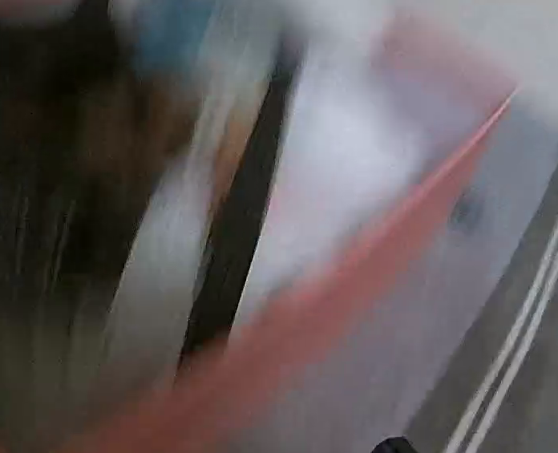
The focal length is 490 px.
Question: Give the depth of the surface at (541, 398) relative to the camera. I need it in inches. Round it. Digits only.
Answer: 10

Question: Give the depth of the surface at (374, 407) relative to the camera. I need it in inches. Round it. Digits only.
Answer: 9

Question: Give the depth of the surface at (490, 265) relative to the camera. I need it in inches. Round it. Digits only.
Answer: 13

